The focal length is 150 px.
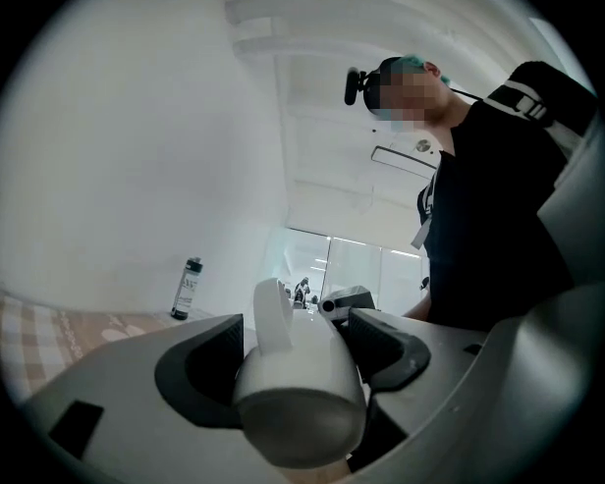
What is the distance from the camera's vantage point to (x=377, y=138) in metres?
1.794

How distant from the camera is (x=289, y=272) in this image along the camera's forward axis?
316.1 cm

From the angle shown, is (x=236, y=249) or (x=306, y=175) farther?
(x=306, y=175)

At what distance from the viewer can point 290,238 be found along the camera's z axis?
3.175 m

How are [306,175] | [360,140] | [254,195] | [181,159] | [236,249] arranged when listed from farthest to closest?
[306,175] > [360,140] > [254,195] > [236,249] > [181,159]

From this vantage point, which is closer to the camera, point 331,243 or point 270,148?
point 270,148

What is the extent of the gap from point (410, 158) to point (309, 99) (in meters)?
1.470

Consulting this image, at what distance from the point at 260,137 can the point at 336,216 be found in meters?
2.411

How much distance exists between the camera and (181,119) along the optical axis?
31.7cm

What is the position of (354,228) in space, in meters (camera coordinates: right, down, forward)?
(1.127, -0.297, 3.133)

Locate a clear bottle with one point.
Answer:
[185, 289]

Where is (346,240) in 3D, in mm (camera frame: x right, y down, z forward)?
(942, -40, 3122)

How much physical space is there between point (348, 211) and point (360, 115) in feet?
6.345

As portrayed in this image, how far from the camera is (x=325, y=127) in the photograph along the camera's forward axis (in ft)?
6.031

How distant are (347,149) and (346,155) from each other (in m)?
0.123

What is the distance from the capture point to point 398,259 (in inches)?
121.23

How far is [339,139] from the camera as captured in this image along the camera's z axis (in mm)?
2006

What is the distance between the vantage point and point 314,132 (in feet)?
6.430
